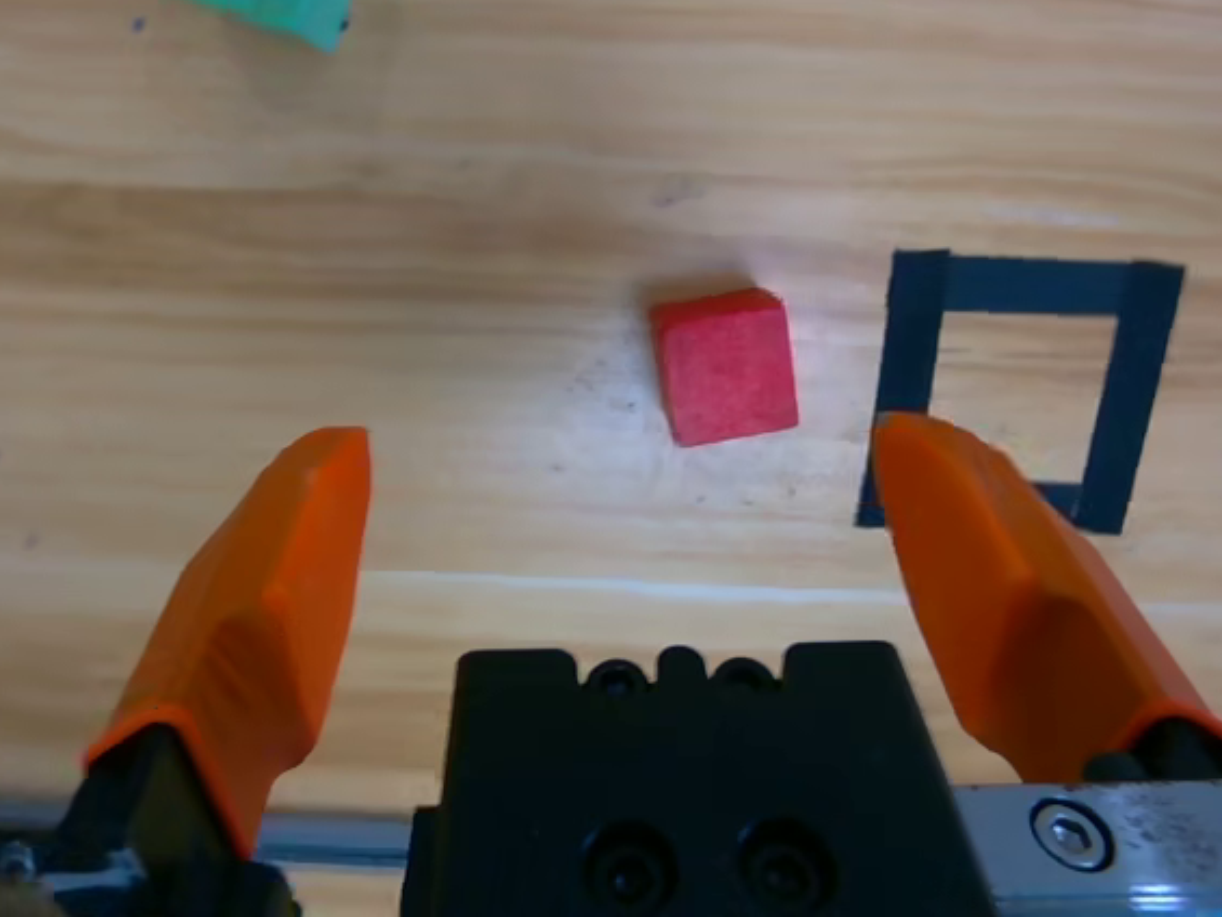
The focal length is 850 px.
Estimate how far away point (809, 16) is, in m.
0.27
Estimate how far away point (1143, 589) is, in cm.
32.6
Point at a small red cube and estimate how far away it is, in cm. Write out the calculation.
Location: (723, 368)
Endpoints: (659, 377), (793, 352)
Size in the image = sqrt((793 - 659)^2 + (377 - 352)^2) = 136 px
Real size ≈ 4.2 cm
Depth = focal length * real size / size in the image = 850 * 4.2 / 136 = 26.2 cm
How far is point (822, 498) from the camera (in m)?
0.32
